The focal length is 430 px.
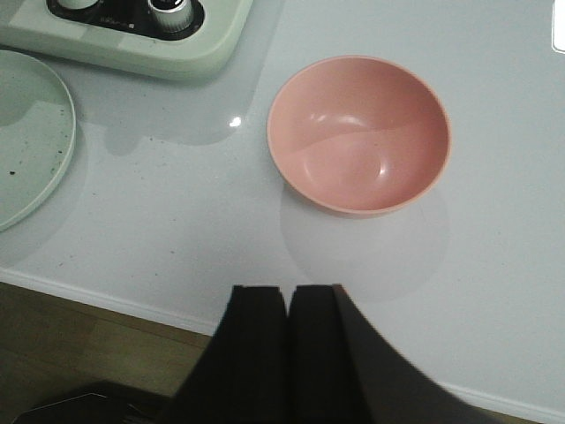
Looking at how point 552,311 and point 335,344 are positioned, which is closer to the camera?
point 335,344

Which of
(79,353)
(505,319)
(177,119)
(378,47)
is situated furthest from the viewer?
(79,353)

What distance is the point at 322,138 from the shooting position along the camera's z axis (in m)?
0.370

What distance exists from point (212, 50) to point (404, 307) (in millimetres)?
249

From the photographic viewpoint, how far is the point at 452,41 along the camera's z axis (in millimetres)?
426

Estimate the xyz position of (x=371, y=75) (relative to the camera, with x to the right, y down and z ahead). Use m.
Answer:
(0.074, -0.102, 0.354)

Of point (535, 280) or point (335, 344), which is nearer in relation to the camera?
point (335, 344)

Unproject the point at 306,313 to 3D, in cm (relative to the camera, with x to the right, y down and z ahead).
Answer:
(0.6, 2.5, 9.9)

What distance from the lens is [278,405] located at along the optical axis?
71 millimetres

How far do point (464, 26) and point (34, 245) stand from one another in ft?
1.433

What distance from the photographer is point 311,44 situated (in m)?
0.425

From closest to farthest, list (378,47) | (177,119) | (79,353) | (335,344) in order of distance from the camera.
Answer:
(335,344)
(177,119)
(378,47)
(79,353)

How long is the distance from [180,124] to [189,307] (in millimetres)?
161

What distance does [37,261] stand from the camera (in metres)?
0.339

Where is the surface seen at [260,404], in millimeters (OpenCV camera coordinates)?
(-3, 32, 70)

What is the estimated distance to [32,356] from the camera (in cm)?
103.9

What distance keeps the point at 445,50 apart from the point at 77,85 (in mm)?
348

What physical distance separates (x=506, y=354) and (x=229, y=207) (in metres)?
0.233

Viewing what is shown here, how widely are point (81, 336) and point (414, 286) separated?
96.2 cm

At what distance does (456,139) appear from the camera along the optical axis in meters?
0.383

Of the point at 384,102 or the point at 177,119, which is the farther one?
the point at 177,119

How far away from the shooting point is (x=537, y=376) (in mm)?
308

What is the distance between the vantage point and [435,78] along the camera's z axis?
0.409 m
